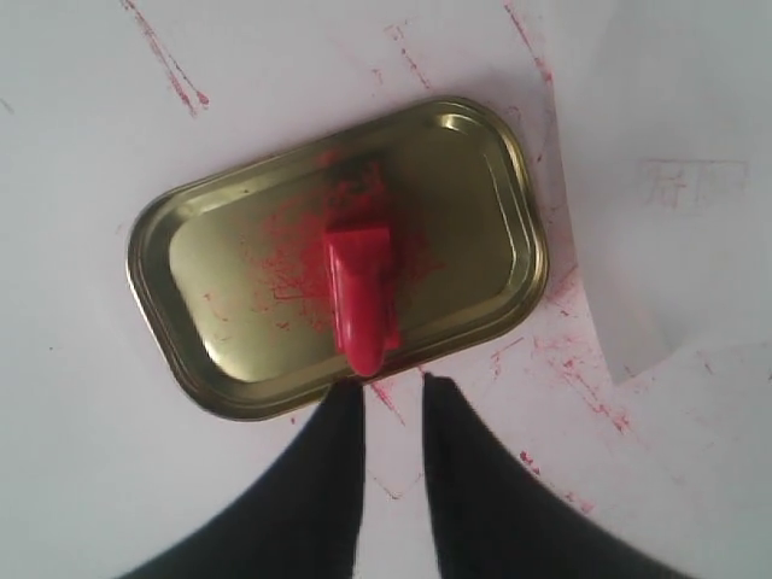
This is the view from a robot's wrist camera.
Left or right: which way must the jaws travel to line up with the white paper at (x=664, y=83)? Answer: Right.
Verify: TCP axis passes within 40 millimeters of the gold tray at (x=226, y=268). Reply YES or NO. Answer: NO.
How much higher or lower than the tool line is the white paper at (x=664, y=83), as seen by the wrist camera? Roughly is fine. Answer: Up 57 millimeters.
How far must you still advance to be level with the gold tray at (x=226, y=268)? Roughly is fine. Answer: Around 90 millimeters.
